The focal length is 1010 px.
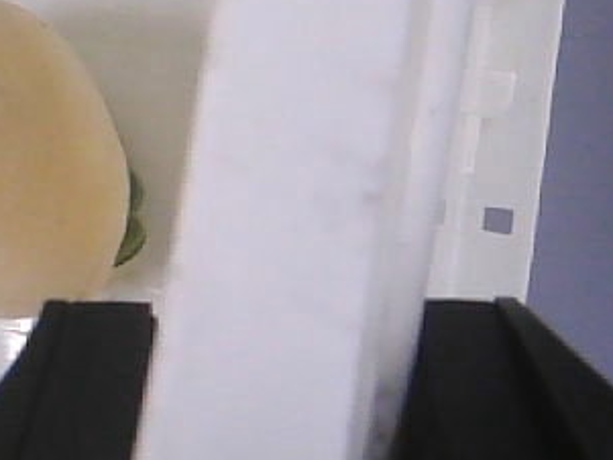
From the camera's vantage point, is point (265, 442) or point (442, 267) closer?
point (265, 442)

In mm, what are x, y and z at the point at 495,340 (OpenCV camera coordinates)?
(18, 11, 101)

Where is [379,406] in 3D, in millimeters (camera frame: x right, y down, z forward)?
(6, 14, 81)

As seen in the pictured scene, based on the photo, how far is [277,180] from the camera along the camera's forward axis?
0.234ft

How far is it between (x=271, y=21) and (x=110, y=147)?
22.1cm

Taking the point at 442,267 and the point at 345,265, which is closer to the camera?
the point at 345,265

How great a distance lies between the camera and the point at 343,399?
70 mm

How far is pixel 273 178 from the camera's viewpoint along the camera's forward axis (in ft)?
0.234

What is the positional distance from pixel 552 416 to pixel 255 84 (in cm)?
3.9

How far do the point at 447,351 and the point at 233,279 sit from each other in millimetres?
34

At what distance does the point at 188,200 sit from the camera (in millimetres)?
71

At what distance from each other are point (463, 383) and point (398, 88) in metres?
0.034

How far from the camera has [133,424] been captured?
88 millimetres

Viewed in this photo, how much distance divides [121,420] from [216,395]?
0.021 m

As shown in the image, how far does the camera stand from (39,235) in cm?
26.3

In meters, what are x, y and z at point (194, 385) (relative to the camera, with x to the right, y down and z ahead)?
(-0.008, 0.010, 0.069)

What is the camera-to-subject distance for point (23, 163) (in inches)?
10.17

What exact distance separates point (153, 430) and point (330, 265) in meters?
0.016

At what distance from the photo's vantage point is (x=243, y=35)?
0.072 m

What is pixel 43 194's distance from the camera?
0.857 feet
